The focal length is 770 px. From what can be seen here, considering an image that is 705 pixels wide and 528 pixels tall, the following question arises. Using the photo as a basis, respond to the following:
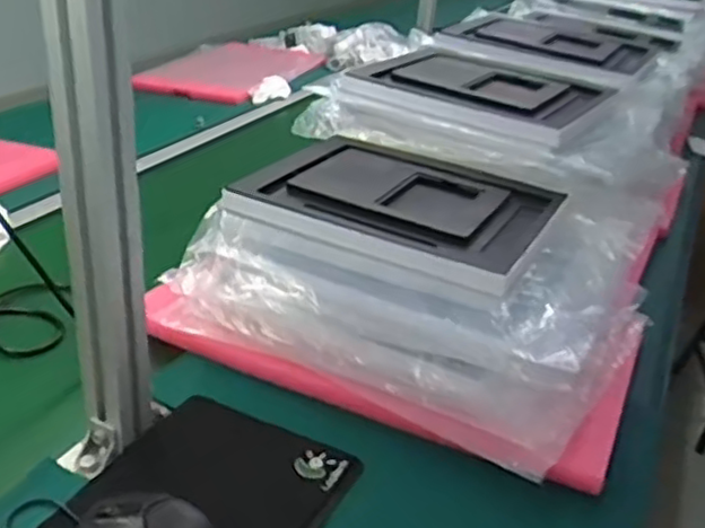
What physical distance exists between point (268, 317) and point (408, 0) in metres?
1.869

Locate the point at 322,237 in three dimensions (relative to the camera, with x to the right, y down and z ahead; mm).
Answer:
(-30, -27, 770)

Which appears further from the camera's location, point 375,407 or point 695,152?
point 695,152

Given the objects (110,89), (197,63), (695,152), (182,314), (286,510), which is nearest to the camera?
(110,89)

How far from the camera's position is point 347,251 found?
758 millimetres

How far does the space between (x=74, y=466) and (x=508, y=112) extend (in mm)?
614

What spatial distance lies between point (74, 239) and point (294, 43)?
63.43 inches

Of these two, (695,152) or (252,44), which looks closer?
(695,152)

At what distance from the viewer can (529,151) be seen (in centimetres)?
88.0

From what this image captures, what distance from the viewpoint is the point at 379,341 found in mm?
712

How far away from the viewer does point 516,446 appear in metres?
0.645

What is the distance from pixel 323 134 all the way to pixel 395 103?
0.104 m

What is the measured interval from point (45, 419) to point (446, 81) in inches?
29.68

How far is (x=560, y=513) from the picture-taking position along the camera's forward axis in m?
0.646

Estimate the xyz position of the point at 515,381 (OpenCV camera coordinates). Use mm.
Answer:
(133, 97, 638)

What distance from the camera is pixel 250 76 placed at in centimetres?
195.4

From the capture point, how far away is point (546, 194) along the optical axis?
853mm

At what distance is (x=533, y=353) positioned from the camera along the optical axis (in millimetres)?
631

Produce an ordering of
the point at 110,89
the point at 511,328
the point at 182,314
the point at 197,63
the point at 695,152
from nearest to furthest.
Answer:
the point at 110,89 < the point at 511,328 < the point at 182,314 < the point at 695,152 < the point at 197,63

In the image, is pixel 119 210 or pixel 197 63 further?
pixel 197 63

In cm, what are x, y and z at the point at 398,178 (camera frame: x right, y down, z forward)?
(5.2, -9.7, 88.1)

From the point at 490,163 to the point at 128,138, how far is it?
1.556 ft

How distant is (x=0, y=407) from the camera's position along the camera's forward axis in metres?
0.784
